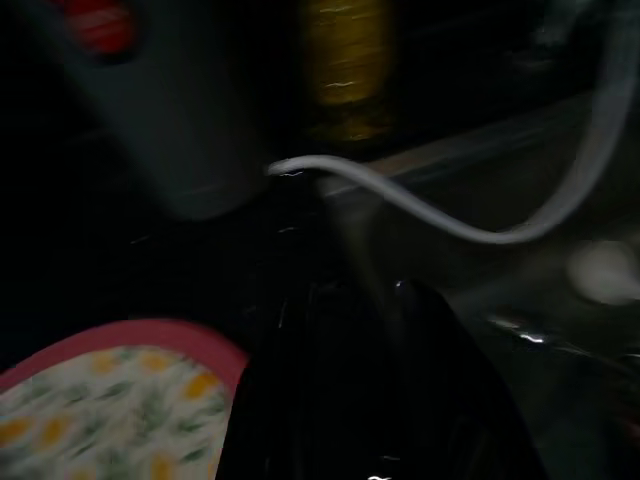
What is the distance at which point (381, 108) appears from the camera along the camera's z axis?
1.270 feet

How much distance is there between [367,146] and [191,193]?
0.562 feet

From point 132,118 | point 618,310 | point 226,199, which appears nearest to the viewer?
point 132,118

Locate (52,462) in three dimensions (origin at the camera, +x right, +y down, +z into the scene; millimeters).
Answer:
(-135, 111, 196)

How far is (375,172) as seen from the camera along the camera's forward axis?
36.9 cm

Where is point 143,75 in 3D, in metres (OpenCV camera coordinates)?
(-0.110, -0.099, 0.240)

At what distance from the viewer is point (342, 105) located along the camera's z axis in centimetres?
37.4

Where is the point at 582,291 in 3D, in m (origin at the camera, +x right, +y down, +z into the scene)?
(0.294, 0.060, 0.454)

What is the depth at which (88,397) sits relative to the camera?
21.6 cm

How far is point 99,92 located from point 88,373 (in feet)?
0.554

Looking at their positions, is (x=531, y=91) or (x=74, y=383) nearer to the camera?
(x=74, y=383)

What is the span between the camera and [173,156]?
0.916 ft

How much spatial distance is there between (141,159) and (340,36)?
19.0cm

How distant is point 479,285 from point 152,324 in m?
0.366

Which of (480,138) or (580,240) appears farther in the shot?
(580,240)

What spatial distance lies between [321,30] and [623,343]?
1.442 feet

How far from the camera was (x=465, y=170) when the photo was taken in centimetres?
38.7

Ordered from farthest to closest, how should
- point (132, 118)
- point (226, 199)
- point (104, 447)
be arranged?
point (226, 199), point (132, 118), point (104, 447)

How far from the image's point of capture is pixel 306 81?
363 mm

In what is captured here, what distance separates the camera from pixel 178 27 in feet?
0.775

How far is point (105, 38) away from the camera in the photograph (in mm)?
220

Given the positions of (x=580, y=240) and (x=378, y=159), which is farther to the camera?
(x=580, y=240)

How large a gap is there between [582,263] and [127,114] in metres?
0.476
